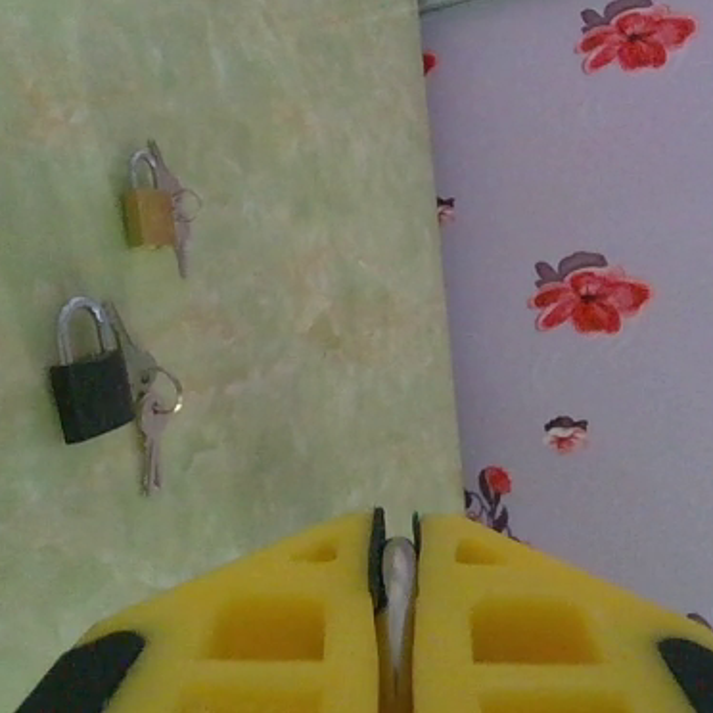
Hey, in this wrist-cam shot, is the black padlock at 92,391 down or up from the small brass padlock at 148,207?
down
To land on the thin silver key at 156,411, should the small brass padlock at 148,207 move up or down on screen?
down
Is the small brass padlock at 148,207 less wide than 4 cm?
yes
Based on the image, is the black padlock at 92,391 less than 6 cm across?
yes
